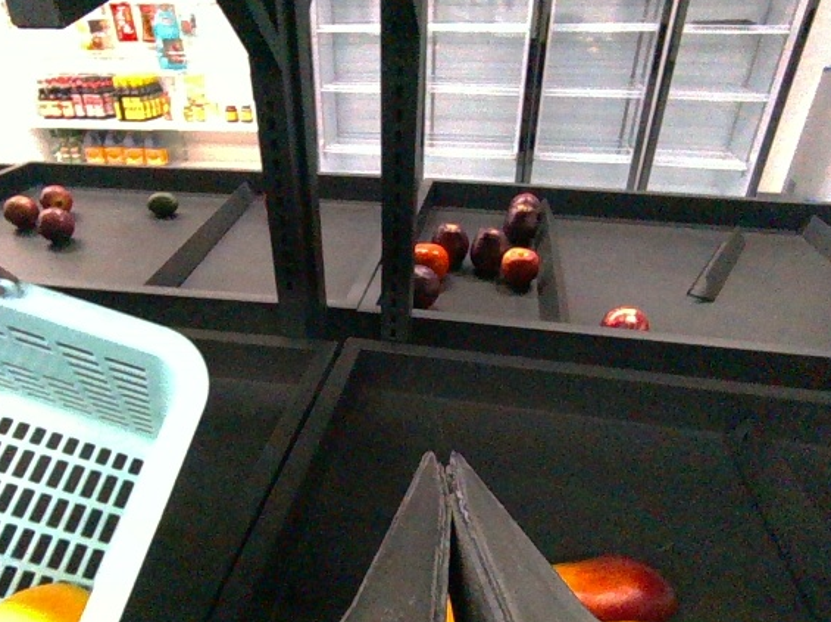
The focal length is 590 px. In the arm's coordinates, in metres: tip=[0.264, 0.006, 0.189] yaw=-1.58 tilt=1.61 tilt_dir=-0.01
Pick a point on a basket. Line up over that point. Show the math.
Basket: pixel (43, 406)
Spot straight below the gripper: (427, 470)
Error right in the image ~ -0.279 m
Error up in the image ~ 0.295 m
Image right, in the arm's axes = (cos(yaw), sin(yaw)) = (cos(-1.58), sin(-1.58)) = (-0.009, -1.000)
Image up, in the arm's axes = (-sin(yaw), cos(yaw)) = (1.000, -0.009)
Move = error right * image right + error up * image up = -0.279 * (-0.009, -1.000) + 0.295 * (1.000, -0.009) = (0.298, 0.276) m
Goal = tip + move = (0.264, 0.006) + (0.298, 0.276) = (0.562, 0.282) m
Distance to move = sqrt(0.298**2 + 0.276**2) = 0.406 m
Already lined up (within 0.02 m)? 0.406 >= 0.02, so no
